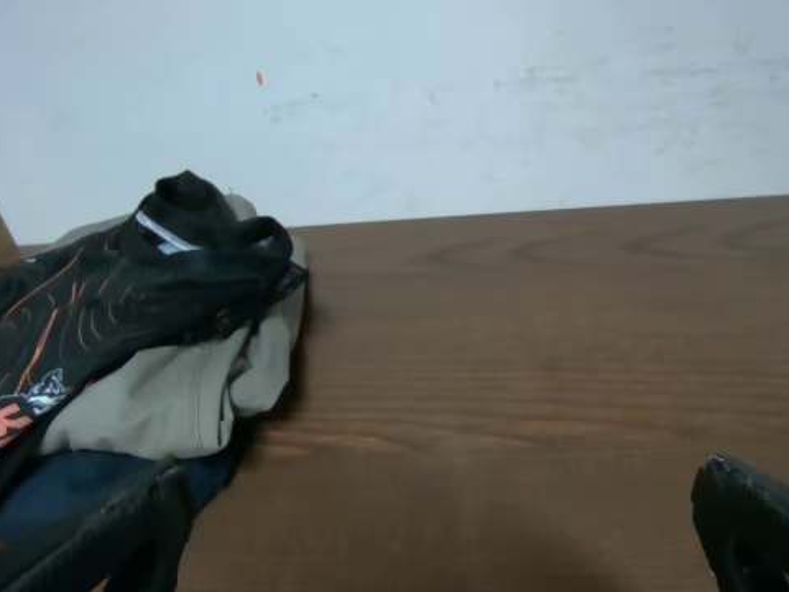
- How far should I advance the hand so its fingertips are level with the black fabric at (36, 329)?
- Roughly 194 mm.
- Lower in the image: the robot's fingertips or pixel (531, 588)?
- In the image, pixel (531, 588) appears lower than the robot's fingertips.
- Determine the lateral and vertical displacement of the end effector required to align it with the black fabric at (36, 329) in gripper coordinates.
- Move 235 mm left and 79 mm down.
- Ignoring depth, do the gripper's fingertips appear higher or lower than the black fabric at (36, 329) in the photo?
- In the photo, the gripper's fingertips appear lower than the black fabric at (36, 329).
